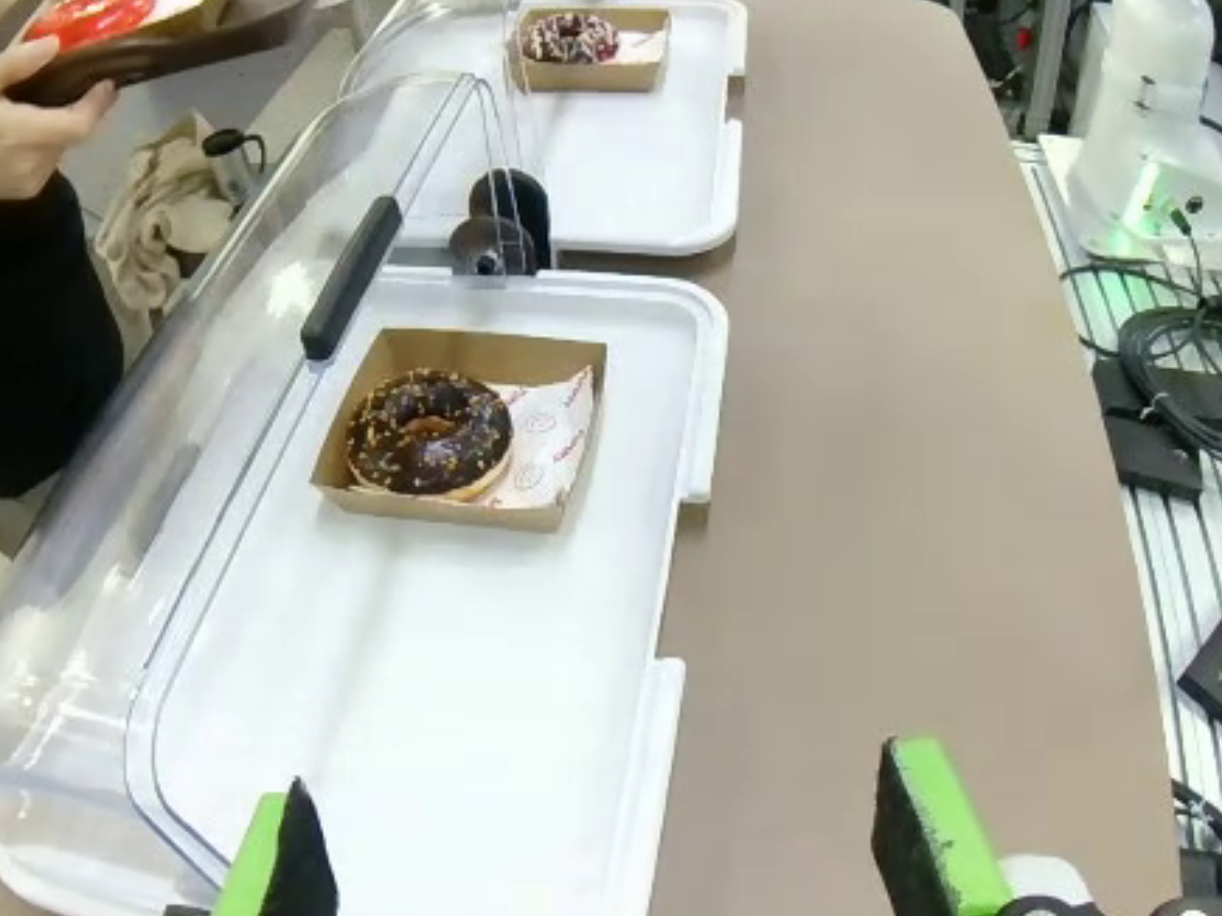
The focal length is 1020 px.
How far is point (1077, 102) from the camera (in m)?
2.127
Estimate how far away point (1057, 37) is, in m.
2.053
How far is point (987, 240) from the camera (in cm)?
68.2
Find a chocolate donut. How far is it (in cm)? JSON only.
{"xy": [431, 434], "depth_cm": 56.0}
